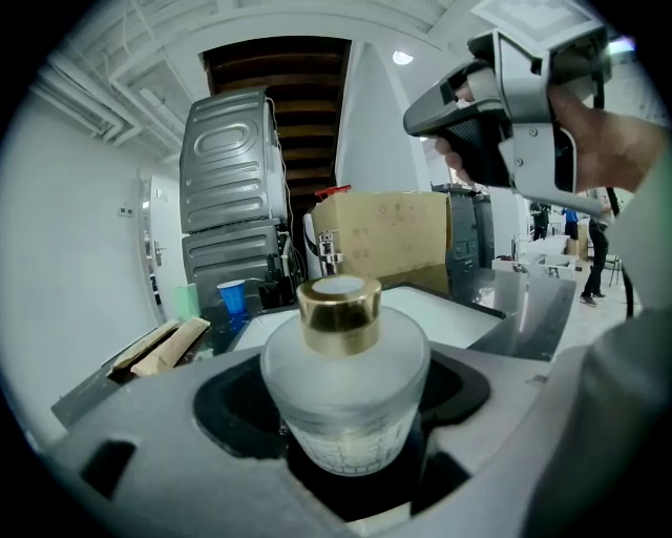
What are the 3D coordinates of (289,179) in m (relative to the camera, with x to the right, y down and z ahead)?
(-0.688, -1.155, 1.906)

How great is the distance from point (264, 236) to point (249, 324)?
0.480 meters

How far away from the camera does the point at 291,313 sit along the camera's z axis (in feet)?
1.224

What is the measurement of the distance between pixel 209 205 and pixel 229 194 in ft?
0.364

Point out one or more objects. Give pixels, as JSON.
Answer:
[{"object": "squat frosted-glass bottle", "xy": [342, 383]}]

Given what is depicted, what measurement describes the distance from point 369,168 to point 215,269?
4.550 ft

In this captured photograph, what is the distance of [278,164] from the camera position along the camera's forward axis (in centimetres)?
79.4

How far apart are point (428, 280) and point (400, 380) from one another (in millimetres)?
455

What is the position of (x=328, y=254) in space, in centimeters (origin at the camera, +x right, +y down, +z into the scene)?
(-2.9, -2.4, 35.9)

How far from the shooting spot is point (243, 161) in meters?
0.602

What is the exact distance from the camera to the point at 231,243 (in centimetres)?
64.2

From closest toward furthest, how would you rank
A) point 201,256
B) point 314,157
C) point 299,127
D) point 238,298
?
point 238,298
point 201,256
point 299,127
point 314,157

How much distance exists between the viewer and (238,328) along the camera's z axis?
0.279m

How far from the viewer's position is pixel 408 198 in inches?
20.90

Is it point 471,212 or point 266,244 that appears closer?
point 266,244

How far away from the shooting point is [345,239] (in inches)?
20.16

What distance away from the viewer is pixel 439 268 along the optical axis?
0.558 m

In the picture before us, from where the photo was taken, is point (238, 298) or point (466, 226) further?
point (466, 226)
